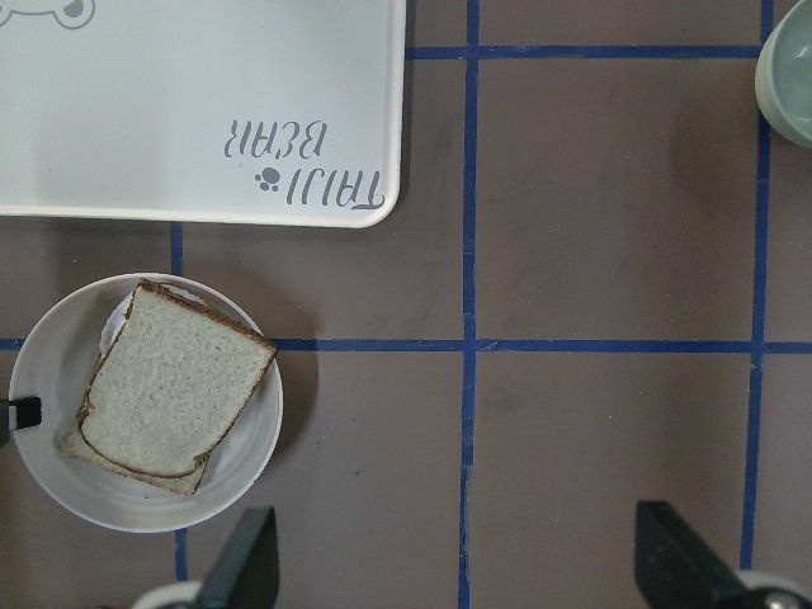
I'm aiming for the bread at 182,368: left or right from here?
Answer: left
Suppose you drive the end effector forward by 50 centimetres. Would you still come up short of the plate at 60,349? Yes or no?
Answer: no
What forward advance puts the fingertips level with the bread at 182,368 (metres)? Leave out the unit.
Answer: 0.285
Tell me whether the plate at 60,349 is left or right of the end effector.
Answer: left
